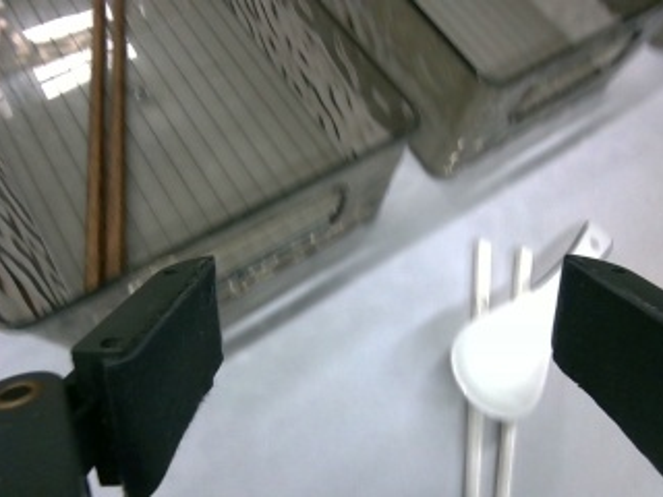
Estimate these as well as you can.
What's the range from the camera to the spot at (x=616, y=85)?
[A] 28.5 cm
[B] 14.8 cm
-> [A]
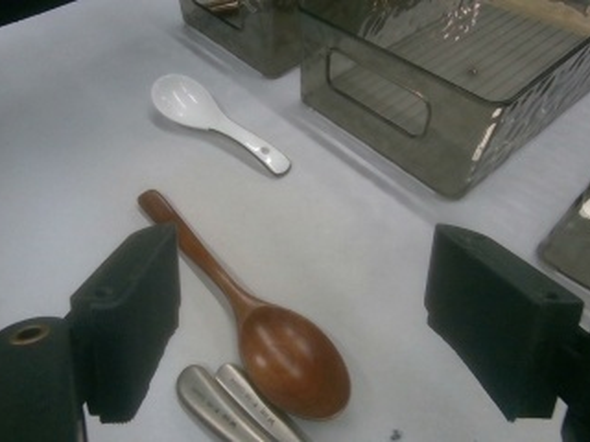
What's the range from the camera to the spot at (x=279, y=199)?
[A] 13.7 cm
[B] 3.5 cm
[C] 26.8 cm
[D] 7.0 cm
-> [C]
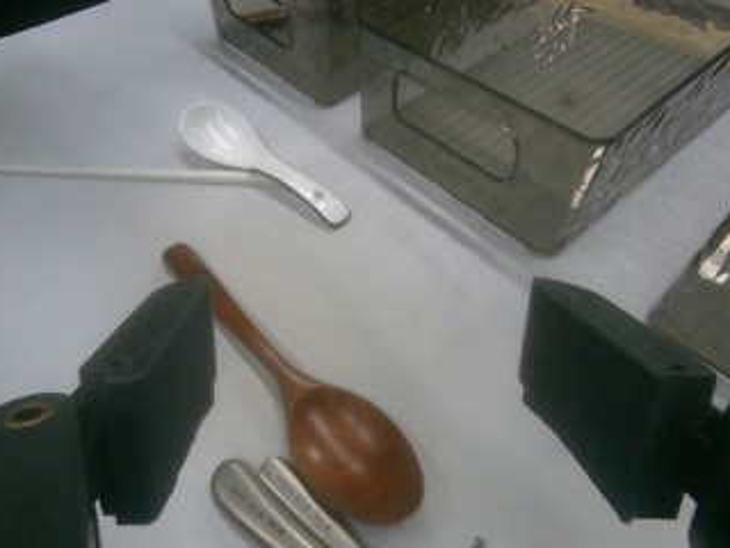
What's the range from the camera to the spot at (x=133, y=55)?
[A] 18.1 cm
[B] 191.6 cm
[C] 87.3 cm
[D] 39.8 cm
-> [D]
